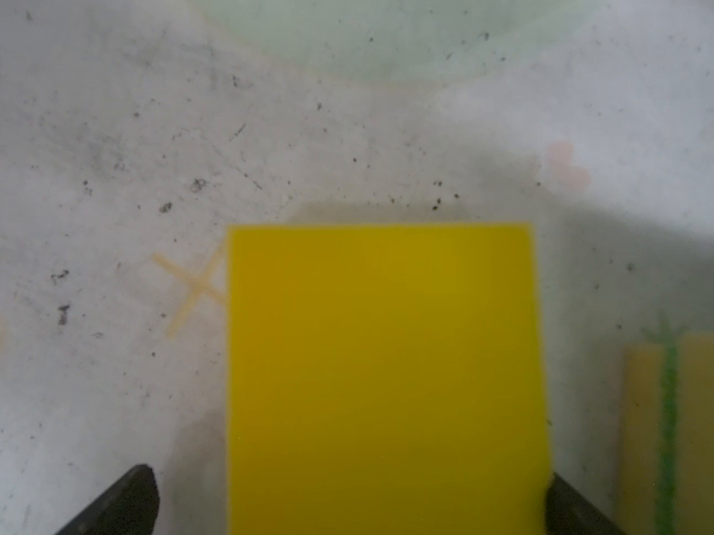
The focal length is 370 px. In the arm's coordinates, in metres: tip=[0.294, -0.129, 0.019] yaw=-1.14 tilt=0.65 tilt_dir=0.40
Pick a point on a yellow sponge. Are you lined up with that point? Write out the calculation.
Yellow sponge: at (358, 491)
Spot straight below the gripper: (336, 491)
Error right in the picture ≈ 0.004 m
Error up in the picture ≈ 0.006 m
Picture right, in the arm's axes = (cos(yaw), sin(yaw)) = (cos(-1.14), sin(-1.14)) = (0.418, -0.909)
Picture up, in the arm's axes = (-sin(yaw), cos(yaw)) = (0.909, 0.418)
Move = error right × picture right + error up × picture up = 0.004 × (0.418, -0.909) + 0.006 × (0.909, 0.418) = (0.007, -0.001) m
Target = tip + move = (0.294, -0.129) + (0.007, -0.001) = (0.301, -0.130) m
Distance to move = √(0.007² + (-0.001)²) = 0.007 m
Lined up (within 0.02 m)? 0.007 < 0.02, so yes
